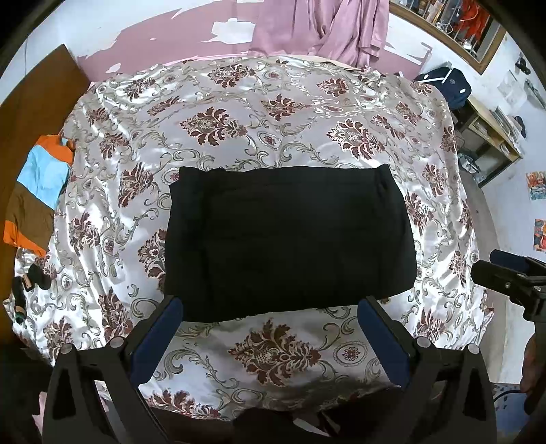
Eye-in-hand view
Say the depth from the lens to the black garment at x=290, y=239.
Roughly 350 millimetres.
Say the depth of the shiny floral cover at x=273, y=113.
Roughly 651 millimetres.
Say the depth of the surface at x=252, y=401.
Roughly 375 millimetres.
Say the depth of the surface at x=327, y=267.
Roughly 344 millimetres.
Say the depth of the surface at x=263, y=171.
Roughly 401 millimetres.
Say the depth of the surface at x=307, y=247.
Roughly 348 millimetres.
